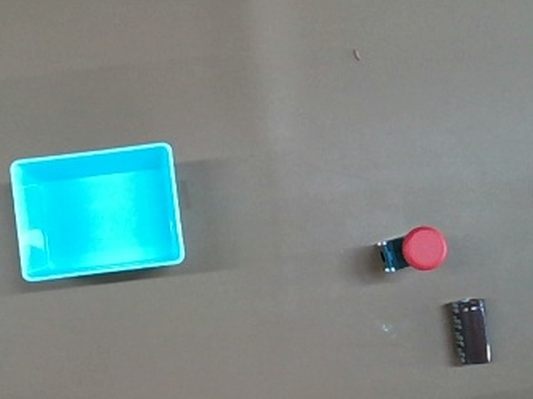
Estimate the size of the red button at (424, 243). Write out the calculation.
Physical size ≈ 3.8 cm
Opposite edges: (424, 226), (424, 269)
Size in the image = 269 - 226 = 43 px
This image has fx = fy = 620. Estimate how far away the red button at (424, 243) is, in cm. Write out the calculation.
Depth = focal length * physical size / size in the image = 620 * 3.8 / 43 = 54.8 cm
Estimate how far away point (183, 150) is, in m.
0.62
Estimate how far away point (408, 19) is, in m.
0.62
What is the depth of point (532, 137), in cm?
61.6
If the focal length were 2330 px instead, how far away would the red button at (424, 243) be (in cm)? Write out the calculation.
Depth = focal length * physical size / size in the image = 2330 * 3.8 / 43 = 205.9 cm
